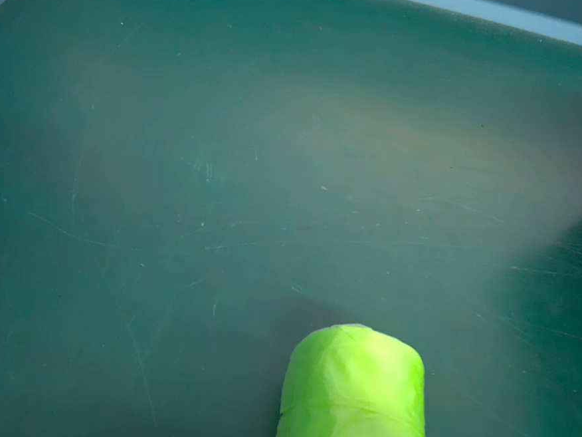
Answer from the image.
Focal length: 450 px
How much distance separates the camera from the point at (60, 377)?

About 15.2 centimeters from the camera.

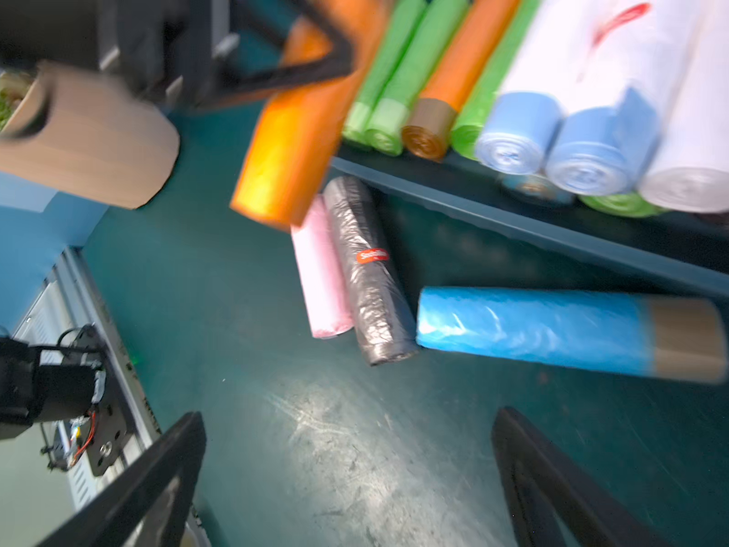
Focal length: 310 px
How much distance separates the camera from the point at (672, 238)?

About 21.5 centimeters from the camera.

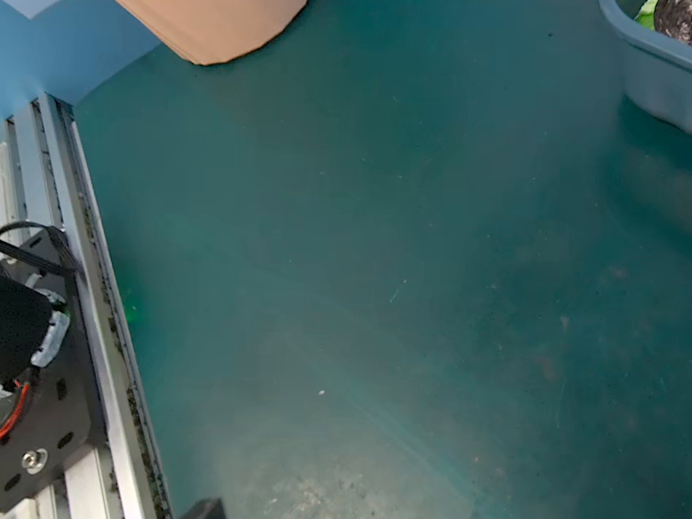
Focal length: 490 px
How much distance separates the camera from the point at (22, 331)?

About 35.6 centimeters from the camera.

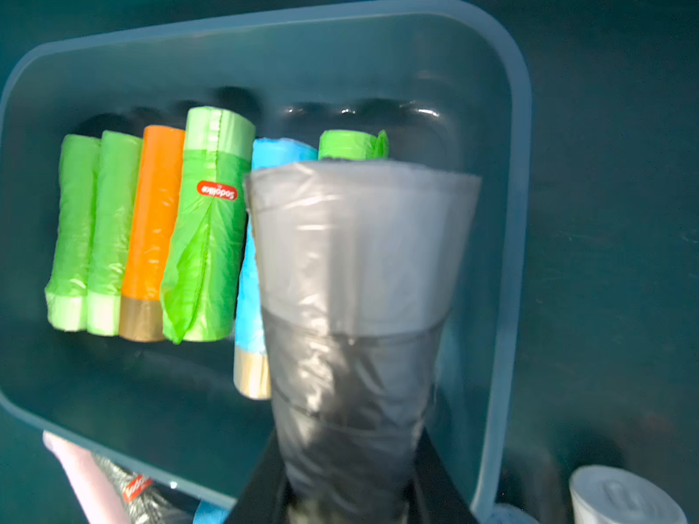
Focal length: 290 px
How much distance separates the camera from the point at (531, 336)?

About 19.1 centimeters from the camera.

